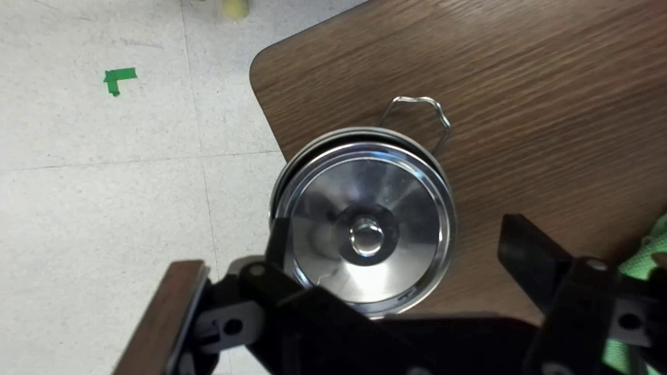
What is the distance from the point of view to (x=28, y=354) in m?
1.054

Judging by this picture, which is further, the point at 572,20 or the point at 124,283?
the point at 124,283

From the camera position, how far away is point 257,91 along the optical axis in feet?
0.727

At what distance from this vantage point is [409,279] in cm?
17.9

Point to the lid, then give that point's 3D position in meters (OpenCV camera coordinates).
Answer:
(370, 187), at (0.017, 0.000, 0.170)

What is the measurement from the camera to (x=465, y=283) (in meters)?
0.248

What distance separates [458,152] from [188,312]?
0.183 metres

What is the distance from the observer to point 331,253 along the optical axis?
0.177m

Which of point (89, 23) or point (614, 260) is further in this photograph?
point (89, 23)

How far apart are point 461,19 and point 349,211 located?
131 mm

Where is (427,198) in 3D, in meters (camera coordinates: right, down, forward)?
(0.042, 0.005, 0.169)

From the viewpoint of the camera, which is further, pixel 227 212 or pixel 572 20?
pixel 227 212

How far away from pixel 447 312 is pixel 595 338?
178mm

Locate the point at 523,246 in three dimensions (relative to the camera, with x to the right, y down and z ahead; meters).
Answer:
(0.072, 0.022, 0.145)

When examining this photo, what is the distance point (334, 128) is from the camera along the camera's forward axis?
0.226m

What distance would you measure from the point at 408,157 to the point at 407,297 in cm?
6.7

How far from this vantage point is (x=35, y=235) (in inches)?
38.57

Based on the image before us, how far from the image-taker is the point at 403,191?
0.169 meters
